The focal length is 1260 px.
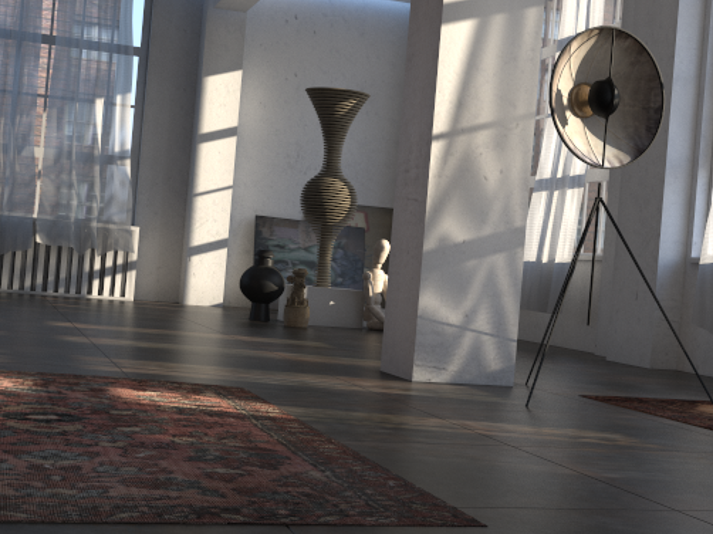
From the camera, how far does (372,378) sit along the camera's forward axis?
6.64 metres

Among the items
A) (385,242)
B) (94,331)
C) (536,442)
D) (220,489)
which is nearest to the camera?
(220,489)

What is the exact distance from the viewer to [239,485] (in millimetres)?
3160

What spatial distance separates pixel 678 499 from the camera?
3.44 metres

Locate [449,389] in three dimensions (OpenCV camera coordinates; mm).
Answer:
(470, 618, 6311)

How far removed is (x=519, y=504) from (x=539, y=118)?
394 inches

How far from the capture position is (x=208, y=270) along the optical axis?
15.0 m

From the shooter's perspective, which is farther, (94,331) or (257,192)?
(257,192)

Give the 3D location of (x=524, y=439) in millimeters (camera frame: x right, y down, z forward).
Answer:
(611, 625, 4525)

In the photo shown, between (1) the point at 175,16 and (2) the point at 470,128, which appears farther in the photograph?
(1) the point at 175,16

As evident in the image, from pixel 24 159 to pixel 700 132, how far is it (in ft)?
26.4

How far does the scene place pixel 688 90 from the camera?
9442 millimetres

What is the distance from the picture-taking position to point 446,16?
6.68m

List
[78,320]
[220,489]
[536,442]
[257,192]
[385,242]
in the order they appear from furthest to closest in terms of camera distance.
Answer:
1. [257,192]
2. [385,242]
3. [78,320]
4. [536,442]
5. [220,489]

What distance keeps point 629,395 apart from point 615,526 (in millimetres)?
3910

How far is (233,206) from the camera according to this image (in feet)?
50.5

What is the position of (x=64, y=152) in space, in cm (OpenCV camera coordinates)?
(-329, -129, 1447)

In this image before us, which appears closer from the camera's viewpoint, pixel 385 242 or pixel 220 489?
pixel 220 489

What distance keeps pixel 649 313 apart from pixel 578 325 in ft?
6.33

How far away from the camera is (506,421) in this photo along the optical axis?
5085 millimetres

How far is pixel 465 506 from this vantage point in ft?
10.2

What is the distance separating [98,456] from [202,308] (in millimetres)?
10631

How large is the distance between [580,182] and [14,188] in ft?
21.4
